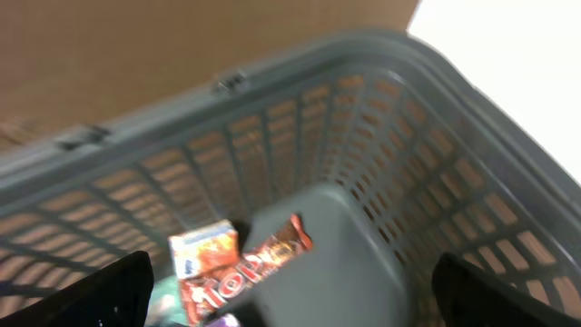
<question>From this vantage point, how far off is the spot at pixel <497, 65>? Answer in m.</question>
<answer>0.439m.</answer>
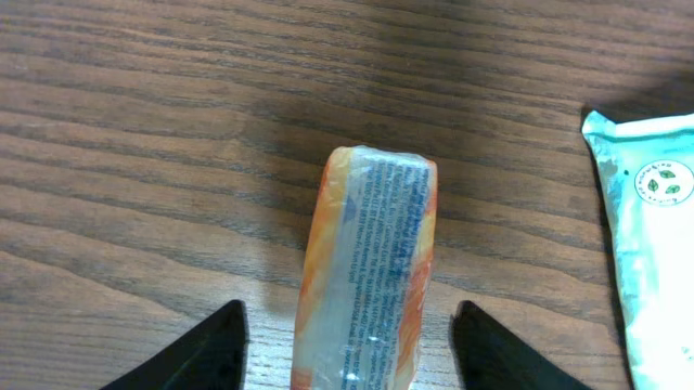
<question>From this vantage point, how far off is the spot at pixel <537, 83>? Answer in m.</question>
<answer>0.132m.</answer>
